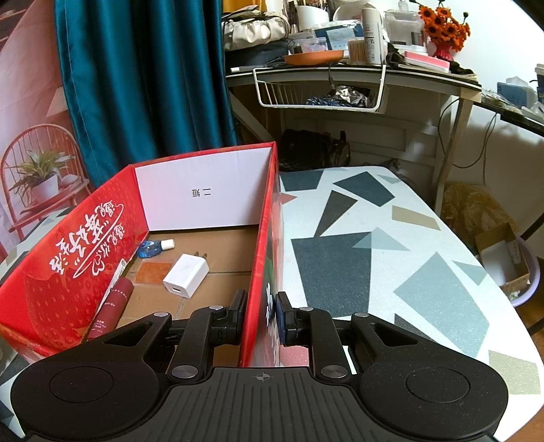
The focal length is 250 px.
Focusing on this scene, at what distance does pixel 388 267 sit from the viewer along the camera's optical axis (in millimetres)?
282

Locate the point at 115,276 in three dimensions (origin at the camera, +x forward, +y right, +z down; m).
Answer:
(0.289, -0.188, 0.049)

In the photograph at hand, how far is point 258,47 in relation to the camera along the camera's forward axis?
625mm

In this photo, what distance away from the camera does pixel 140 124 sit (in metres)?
0.509

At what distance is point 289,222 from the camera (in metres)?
0.389

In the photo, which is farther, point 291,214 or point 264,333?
point 291,214

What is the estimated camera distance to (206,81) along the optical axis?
1.841ft

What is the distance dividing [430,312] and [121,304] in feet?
1.123

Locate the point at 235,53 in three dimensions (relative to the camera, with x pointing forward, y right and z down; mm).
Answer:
(622, -77, -562)

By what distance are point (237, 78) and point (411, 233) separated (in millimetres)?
595

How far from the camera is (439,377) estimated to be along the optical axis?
46 mm

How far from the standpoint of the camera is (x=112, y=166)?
1.856ft

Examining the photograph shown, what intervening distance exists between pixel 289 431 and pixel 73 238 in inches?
10.92

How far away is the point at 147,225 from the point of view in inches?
14.90

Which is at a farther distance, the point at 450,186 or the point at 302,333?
the point at 450,186

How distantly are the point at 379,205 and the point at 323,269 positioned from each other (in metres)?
0.191

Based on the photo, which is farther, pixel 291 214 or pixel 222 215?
pixel 291 214
